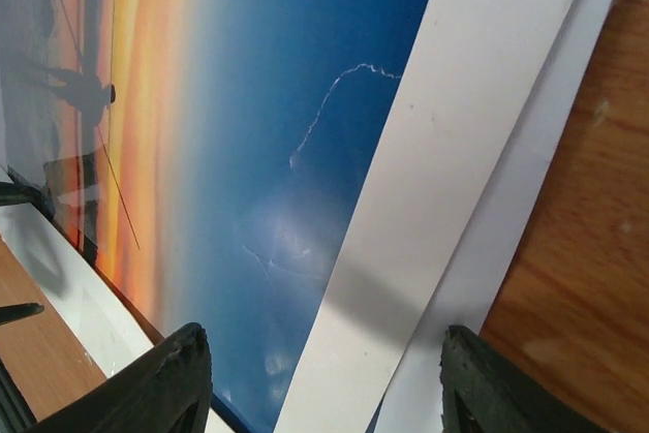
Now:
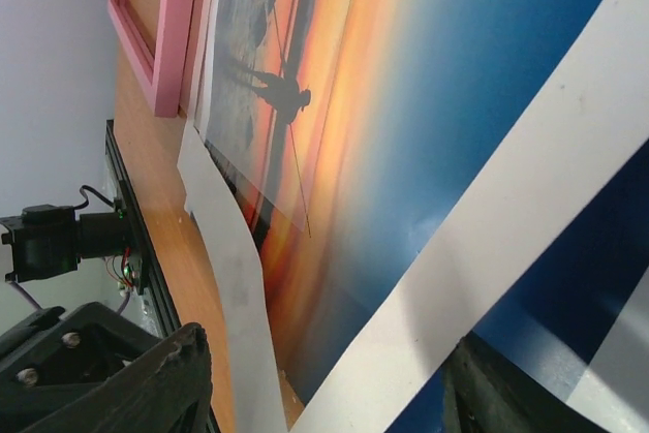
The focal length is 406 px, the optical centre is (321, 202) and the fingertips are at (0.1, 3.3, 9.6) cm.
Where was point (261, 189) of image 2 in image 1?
[80, 205]
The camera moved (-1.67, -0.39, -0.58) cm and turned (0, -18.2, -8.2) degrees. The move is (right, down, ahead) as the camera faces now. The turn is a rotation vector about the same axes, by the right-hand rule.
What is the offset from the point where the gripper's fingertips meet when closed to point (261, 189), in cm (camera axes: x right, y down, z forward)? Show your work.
Match in image 1: (80, 205)
Lens distortion: small, but there's too little parallax to triangulate reliably
Estimated depth ≈ 22.8 cm
Right of the camera = (x - centre x) * depth / focal length = (261 - 321) * 22.8 / 406 = -3.4 cm
Down from the camera = (y - centre y) * depth / focal length = (189 - 202) * 22.8 / 406 = -0.7 cm
From the fingertips = (right, down, depth) - fingertips = (-3.4, -0.7, 22.8) - (0.1, 3.3, 9.6) = (-3.5, -4.0, 13.2) cm
Is that point where the fingertips would close? no
